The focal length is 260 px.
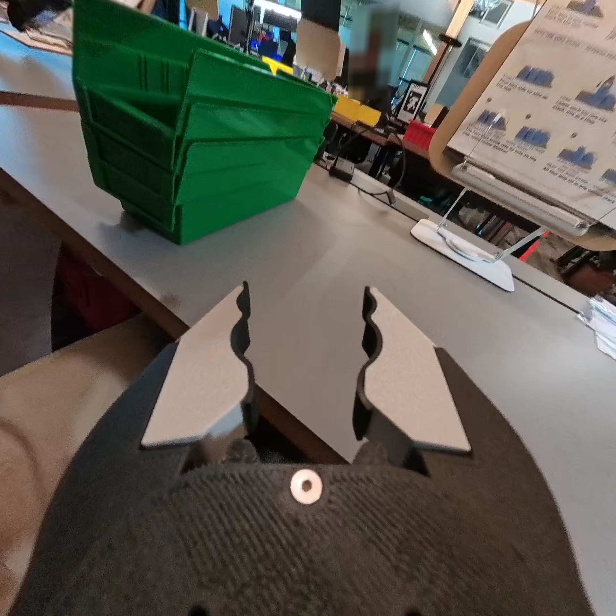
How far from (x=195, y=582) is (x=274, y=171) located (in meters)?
0.37

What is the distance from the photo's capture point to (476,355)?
1.005 feet

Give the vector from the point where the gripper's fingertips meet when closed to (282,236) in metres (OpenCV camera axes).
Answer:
(-0.035, -0.082, 0.199)

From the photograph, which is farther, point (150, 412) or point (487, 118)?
point (487, 118)

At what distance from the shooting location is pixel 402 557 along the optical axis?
4.1cm

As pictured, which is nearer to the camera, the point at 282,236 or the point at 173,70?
the point at 173,70

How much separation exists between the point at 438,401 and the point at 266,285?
0.720 ft

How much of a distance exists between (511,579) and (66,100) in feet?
2.20

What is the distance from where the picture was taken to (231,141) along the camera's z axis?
237 mm

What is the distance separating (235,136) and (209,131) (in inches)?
1.44

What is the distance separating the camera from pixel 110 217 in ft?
0.86

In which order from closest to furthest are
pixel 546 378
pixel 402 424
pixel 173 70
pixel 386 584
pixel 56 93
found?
pixel 386 584, pixel 402 424, pixel 173 70, pixel 546 378, pixel 56 93

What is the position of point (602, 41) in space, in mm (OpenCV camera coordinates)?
(418, -378, 367)

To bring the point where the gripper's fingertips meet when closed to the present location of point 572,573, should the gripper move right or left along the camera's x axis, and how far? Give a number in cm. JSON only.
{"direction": "right", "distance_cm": 4.4}

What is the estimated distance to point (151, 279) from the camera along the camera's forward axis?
223 millimetres

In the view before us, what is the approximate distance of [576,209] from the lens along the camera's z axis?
1.275 feet

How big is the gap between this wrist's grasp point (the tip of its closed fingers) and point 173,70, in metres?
0.27

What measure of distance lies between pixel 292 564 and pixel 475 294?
486mm

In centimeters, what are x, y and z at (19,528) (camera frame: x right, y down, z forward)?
(-18.7, 14.3, 16.7)

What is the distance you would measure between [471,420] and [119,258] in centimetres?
27.4

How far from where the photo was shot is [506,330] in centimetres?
37.7

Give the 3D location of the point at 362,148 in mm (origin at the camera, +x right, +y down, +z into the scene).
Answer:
(402, -1175, 1899)

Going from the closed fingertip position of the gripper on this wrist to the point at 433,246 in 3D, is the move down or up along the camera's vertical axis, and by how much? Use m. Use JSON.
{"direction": "up", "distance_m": 0.110}

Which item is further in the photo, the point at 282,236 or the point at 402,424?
the point at 282,236

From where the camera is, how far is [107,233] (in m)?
0.24

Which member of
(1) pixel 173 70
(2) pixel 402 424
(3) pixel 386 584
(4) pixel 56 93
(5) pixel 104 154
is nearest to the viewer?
(3) pixel 386 584

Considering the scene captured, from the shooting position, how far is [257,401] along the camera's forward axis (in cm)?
19.1
